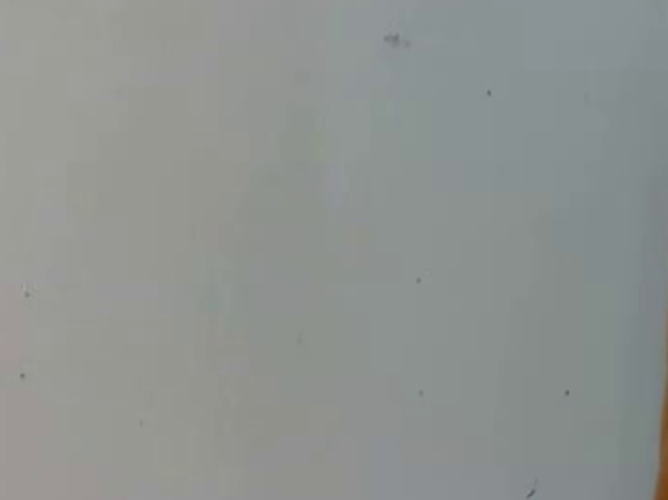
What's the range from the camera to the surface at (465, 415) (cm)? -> Depth: 27.8 cm.
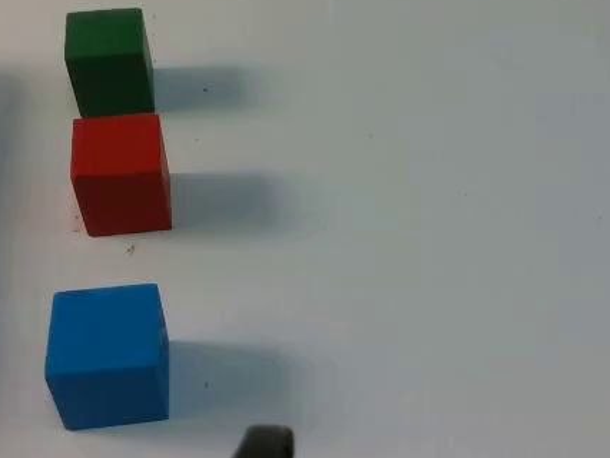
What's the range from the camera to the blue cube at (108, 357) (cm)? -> Depth: 40.1 cm.
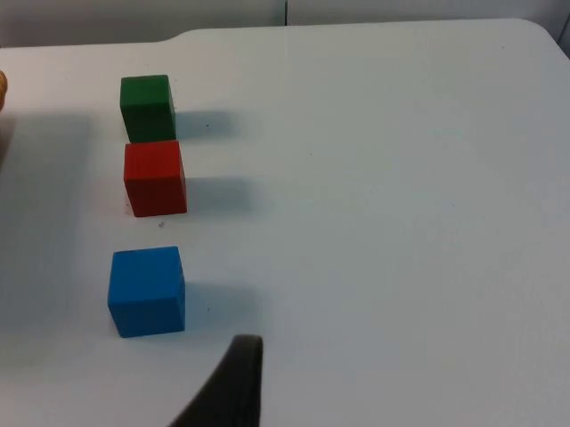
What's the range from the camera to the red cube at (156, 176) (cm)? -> Depth: 48.3 cm.
